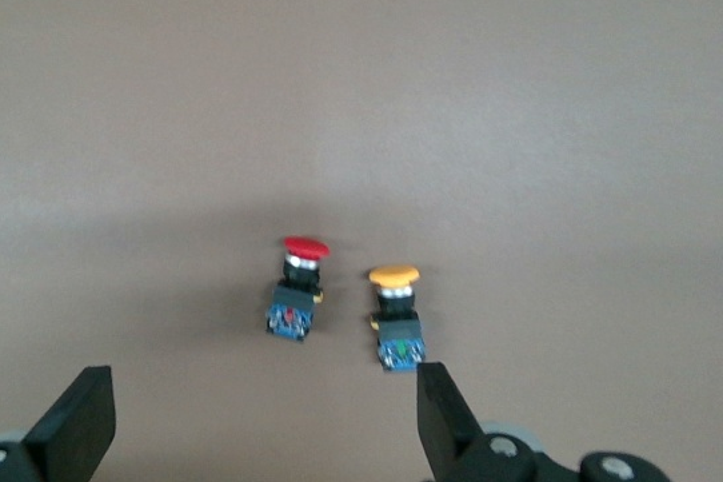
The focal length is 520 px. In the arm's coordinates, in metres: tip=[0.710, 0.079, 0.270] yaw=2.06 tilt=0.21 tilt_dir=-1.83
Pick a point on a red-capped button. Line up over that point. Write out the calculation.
Red-capped button: pixel (306, 249)
Going straight down, the gripper lands at: (333, 263)
Error right in the picture: about -0.019 m
Error up in the picture: about 0.016 m
Picture right, in the arm's axes = (cos(yaw), sin(yaw)) = (cos(2.06), sin(2.06)) = (-0.470, 0.883)
Picture up, in the arm's axes = (-sin(yaw), cos(yaw)) = (-0.883, -0.470)
Move = error right * picture right + error up * picture up = -0.019 * (-0.470, 0.883) + 0.016 * (-0.883, -0.470) = (-0.005, -0.024) m
Target = tip + move = (0.710, 0.079) + (-0.005, -0.024) = (0.705, 0.055) m
Length of the move = sqrt((-0.005)^2 + (-0.024)^2) = 0.025 m
Lined up to begin with (within 0.02 m)? 0.025 >= 0.02, so no
